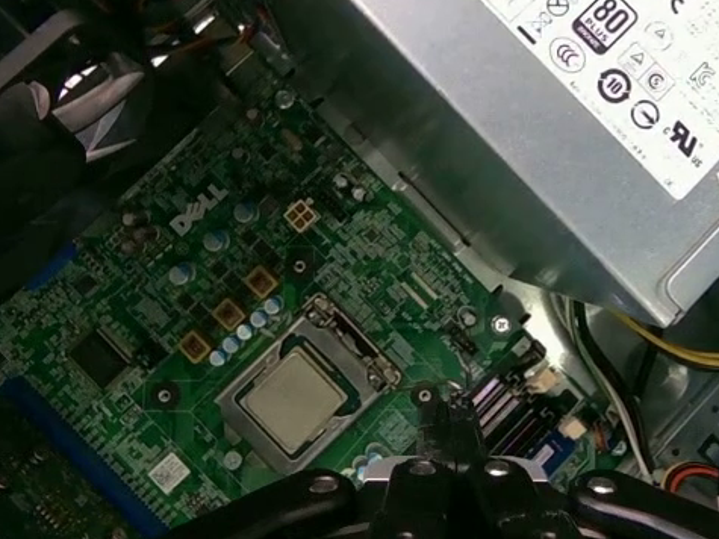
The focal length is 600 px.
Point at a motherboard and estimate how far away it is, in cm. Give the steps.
Pixel: (241, 330)
Endpoints: (124, 513), (426, 224)
Size in pixels = sqrt((426 - 124)^2 + (513 - 224)^2) = 418 px
Physical size: about 16.5 cm
Depth = focal length * physical size / size in pixels = 600 * 16.5 / 418 = 23.7 cm
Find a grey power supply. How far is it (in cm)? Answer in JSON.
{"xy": [595, 35], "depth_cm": 12.0}
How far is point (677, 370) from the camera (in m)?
0.273
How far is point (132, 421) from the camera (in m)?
0.242
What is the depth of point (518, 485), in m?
0.105
